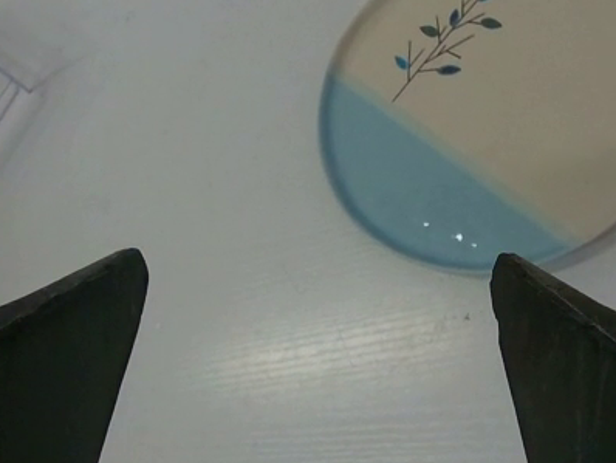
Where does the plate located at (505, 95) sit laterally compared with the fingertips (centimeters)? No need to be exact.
10 centimeters to the right
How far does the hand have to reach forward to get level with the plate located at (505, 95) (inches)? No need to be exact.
7 inches
